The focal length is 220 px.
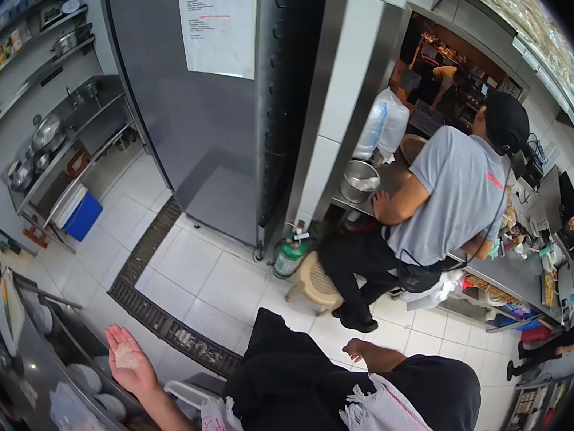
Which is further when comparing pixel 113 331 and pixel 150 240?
pixel 150 240

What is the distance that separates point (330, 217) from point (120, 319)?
169.5 cm

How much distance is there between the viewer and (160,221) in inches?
65.93

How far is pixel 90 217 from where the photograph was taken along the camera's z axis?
4.850ft

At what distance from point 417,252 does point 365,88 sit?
551mm

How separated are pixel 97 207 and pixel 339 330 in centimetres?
231.5

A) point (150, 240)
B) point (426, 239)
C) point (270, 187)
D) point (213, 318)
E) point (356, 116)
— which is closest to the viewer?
point (356, 116)

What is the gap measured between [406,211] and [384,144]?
0.394 m

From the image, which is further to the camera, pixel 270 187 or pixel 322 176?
pixel 270 187

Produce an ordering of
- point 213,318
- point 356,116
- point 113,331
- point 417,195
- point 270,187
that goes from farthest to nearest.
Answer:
point 213,318, point 270,187, point 417,195, point 356,116, point 113,331

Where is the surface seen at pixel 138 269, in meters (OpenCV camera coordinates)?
(-1.179, 0.434, 1.464)

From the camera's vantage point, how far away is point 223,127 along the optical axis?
1.600 m

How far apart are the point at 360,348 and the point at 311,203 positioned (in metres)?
0.561

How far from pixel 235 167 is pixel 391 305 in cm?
174.8

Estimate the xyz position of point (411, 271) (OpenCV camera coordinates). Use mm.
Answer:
(437, 192, 678)

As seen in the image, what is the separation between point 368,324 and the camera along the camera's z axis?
38.12 inches

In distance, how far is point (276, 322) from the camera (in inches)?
37.59

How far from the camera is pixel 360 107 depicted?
1.550ft

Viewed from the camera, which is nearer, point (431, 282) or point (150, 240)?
point (431, 282)

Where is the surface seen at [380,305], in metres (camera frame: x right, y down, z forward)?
(0.738, 0.699, 1.542)

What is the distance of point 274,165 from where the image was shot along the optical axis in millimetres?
786

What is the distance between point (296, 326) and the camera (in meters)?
1.356

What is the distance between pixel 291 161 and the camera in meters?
0.794
